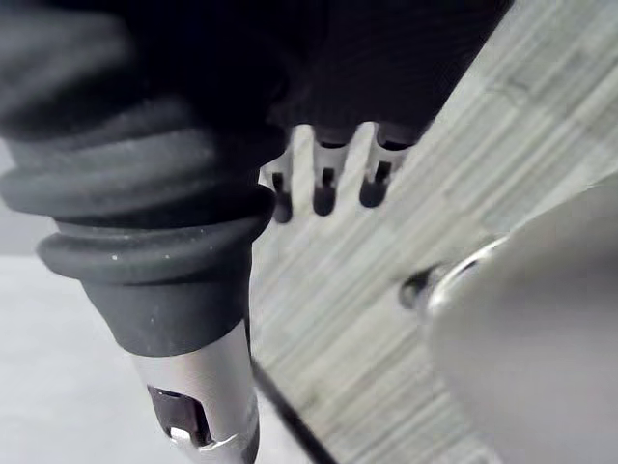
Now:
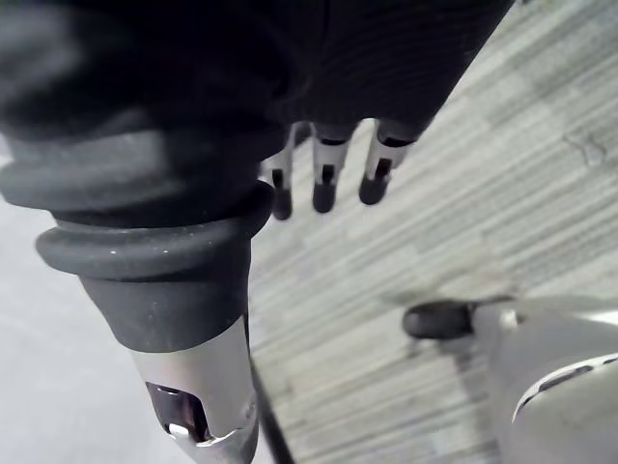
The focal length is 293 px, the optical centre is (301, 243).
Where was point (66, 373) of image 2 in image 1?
[86, 443]
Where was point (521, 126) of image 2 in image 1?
hidden
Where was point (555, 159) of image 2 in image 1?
[487, 110]
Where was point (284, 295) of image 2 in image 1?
[283, 309]
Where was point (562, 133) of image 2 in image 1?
[484, 86]
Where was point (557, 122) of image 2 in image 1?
[478, 76]
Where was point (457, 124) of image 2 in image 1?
hidden
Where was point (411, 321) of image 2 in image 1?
[407, 295]
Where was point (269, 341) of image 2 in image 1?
[283, 358]
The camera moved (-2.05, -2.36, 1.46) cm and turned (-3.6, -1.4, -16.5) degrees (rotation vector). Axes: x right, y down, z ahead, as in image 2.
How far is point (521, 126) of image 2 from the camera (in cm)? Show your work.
Match in image 1: hidden, so can't triangulate
Estimated depth ≈ 50.6 cm
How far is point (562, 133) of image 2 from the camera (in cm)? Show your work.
Match in image 1: (484, 86)
Lens distortion: small
Corrected for the turn = (484, 86) rotated by (3.6, 1.4, 16.5) degrees = (542, 122)
Parallax in x = 542 − 562 = -20 px
Pixels from centre = 542 − 301 = 241 px
Depth = (focal length × move right − pixels from centre × move ahead) / parallax = (293 × (-2.05) − 241 × 1.46) / (-20) = (-600.65 − 351.86) / (-20) = -952.51 / (-20) = 47.6 cm
